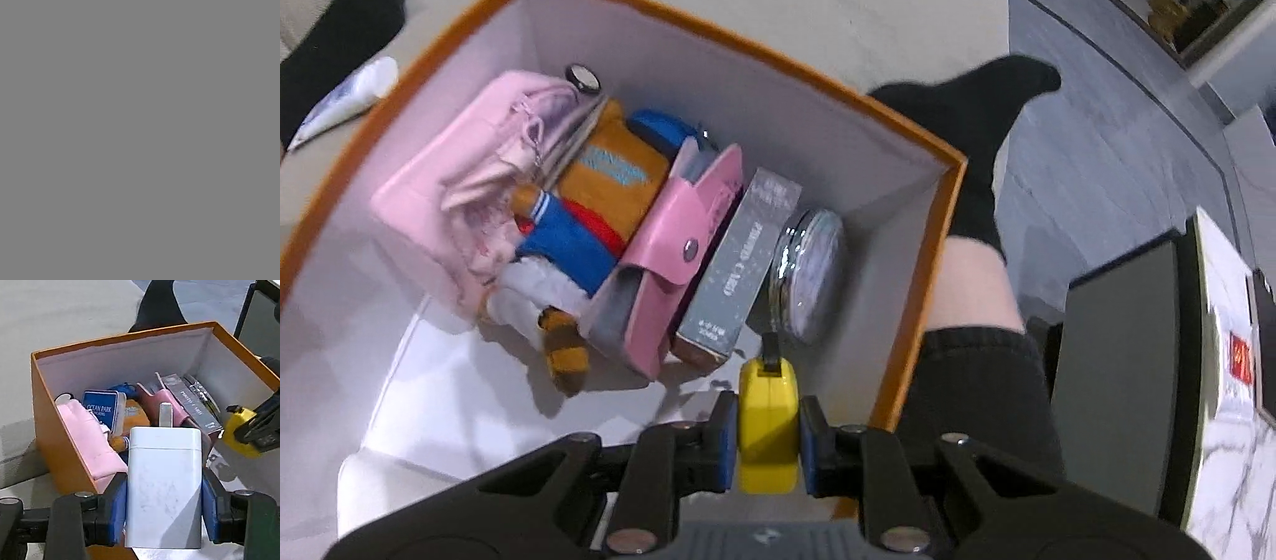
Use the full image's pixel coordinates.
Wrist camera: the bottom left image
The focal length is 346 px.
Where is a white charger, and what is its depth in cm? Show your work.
Position in the image: (164, 485)
Edges: (128, 482), (201, 485)
Size in pixels = √((201 - 128)² + (485 - 482)²) = 73 px
Actual size ≈ 3.0 cm
Distance = focal length × actual size / size in pixels = 346 × 3.0 / 73 = 14.2 cm
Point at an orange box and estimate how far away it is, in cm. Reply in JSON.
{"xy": [54, 412], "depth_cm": 24.7}
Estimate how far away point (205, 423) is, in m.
0.34
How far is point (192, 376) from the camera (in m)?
0.42
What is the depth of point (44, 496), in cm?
31.6
